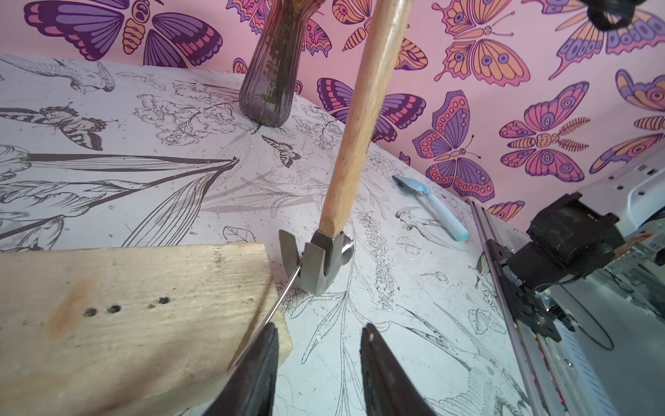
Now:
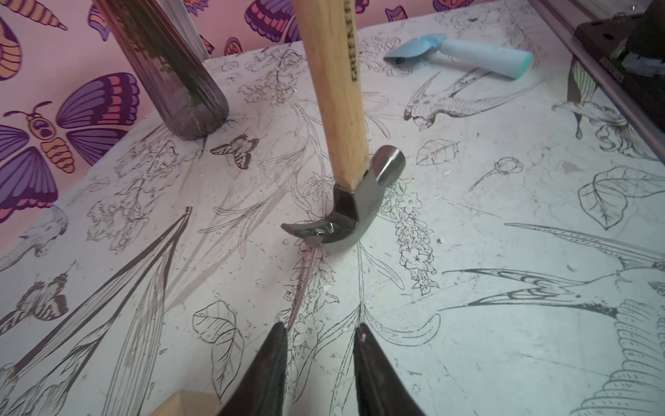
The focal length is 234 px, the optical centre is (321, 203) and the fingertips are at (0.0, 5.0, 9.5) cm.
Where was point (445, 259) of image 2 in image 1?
[399, 299]
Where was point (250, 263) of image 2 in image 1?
[278, 224]
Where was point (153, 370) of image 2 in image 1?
[182, 240]
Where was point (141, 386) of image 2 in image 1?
[168, 244]
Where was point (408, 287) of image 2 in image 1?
[376, 300]
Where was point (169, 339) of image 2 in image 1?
[200, 229]
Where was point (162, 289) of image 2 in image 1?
[201, 194]
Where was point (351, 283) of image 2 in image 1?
[342, 277]
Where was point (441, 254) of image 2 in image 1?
[398, 295]
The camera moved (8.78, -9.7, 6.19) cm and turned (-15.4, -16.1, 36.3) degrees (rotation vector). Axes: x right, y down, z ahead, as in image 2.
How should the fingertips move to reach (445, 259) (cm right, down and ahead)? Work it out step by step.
Match in image 1: (399, 299)
Lens distortion: small
With the camera's turn undone = (399, 299) rotated by (15.4, 16.1, -36.3) degrees = (502, 152)
Disparity in y = 152 - 259 = -107 px
Pixels from centre = 152 - 203 = -51 px
Depth = (focal length · move down - pixels from centre · move ahead) / disparity = (234 · (-9.7) - (-51) · 6.19) / (-107) = (-2269.8 - (-315.69)) / (-107) = -1954.11 / (-107) = 18.3 cm
Right of the camera ≈ 9.7 cm
Down from the camera ≈ 4.1 cm
Offset = (right, down, depth) - fingertips = (9.7, 4.1, 18.3) - (0.0, 5.0, 9.5) = (9.7, -0.9, 8.8) cm
Between the fingers? no
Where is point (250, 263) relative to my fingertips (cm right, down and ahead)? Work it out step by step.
Match in image 1: (278, 224)
Lens distortion: small
With the camera's turn undone = (278, 224) rotated by (15.4, 16.1, -36.3) degrees = (341, 166)
Disparity in y = 166 - 263 = -97 px
Pixels from centre = 166 - 203 = -37 px
Depth = (focal length · move down - pixels from centre · move ahead) / disparity = (234 · (-9.7) - (-37) · 6.19) / (-97) = (-2269.8 - (-229.03)) / (-97) = -2040.77 / (-97) = 21.0 cm
Right of the camera ≈ -6.4 cm
Down from the camera ≈ 5.1 cm
Offset = (right, down, depth) - fingertips = (-6.4, 5.1, 21.0) - (0.0, 5.0, 9.5) = (-6.4, 0.1, 11.5) cm
Between the fingers? no
